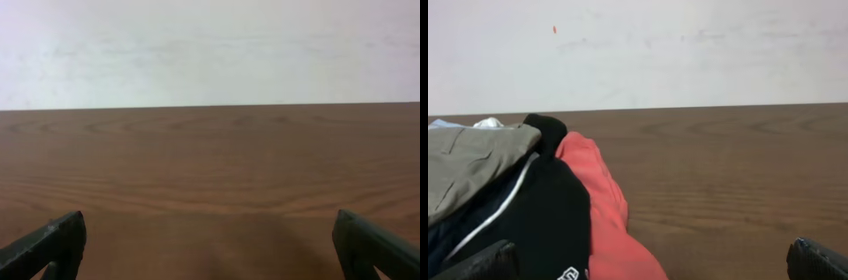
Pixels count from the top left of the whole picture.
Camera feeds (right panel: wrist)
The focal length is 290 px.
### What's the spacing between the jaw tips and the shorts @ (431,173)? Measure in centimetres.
approx. 36.4 centimetres

